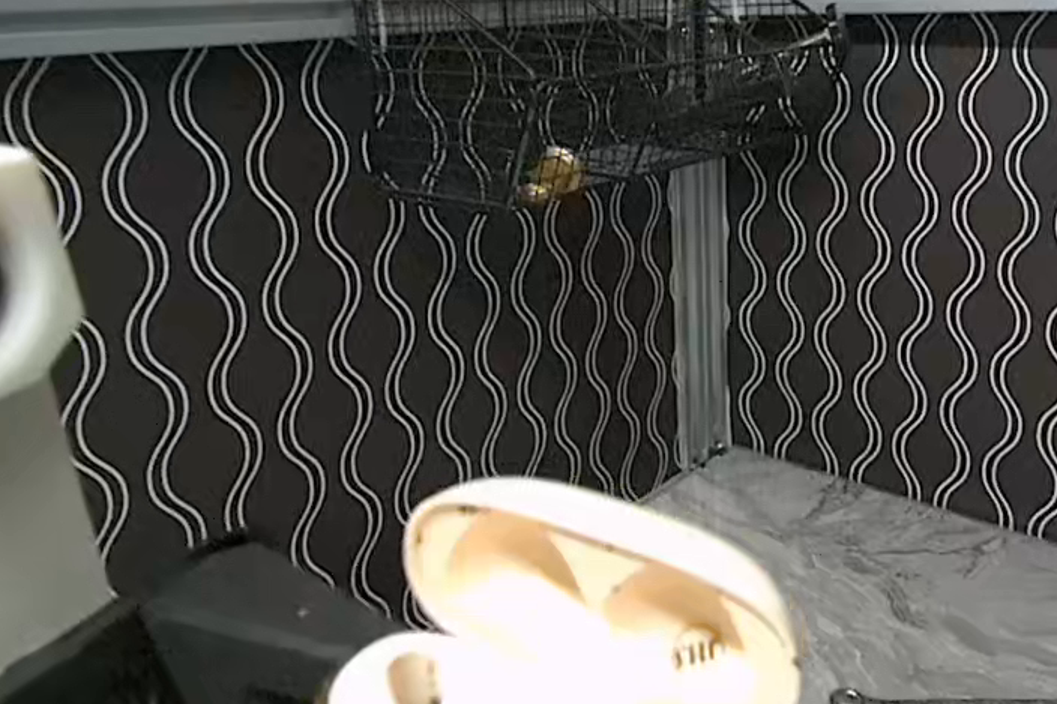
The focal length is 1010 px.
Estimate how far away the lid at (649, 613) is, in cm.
12.8
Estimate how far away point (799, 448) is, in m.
0.956
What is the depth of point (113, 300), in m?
0.552
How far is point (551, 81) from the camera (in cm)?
78.5
